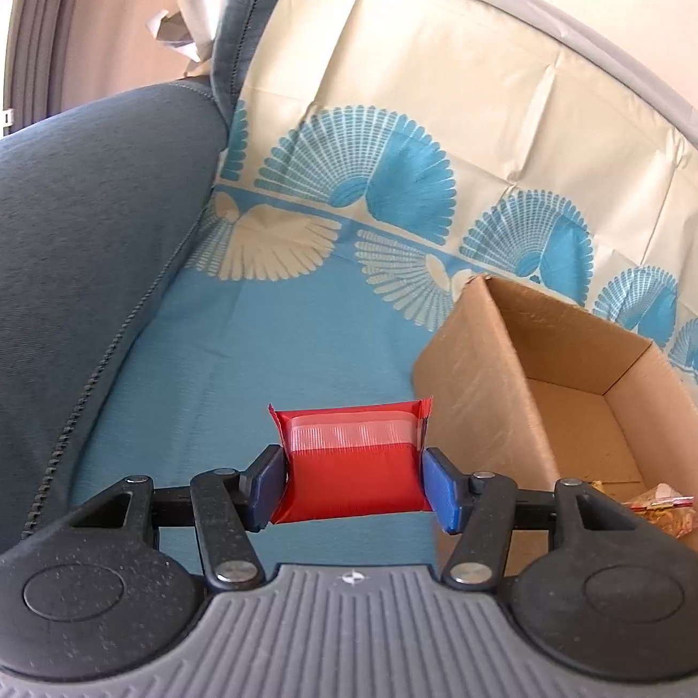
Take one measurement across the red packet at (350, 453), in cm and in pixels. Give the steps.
Real size ~ 4.1 cm
Endpoints: (348, 407), (354, 516)
Size in pixels = sqrt((354 - 348)**2 + (516 - 407)**2) = 109 px
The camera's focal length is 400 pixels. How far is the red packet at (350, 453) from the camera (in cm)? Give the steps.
Distance from the camera = focal length * real size / size in pixels = 400 * 4.1 / 109 = 15.0 cm
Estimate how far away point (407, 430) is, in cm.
14.7
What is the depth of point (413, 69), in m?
0.432
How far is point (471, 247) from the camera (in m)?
0.558
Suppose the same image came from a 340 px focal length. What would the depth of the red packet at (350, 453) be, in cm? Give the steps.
Distance from the camera = focal length * real size / size in pixels = 340 * 4.1 / 109 = 12.8 cm
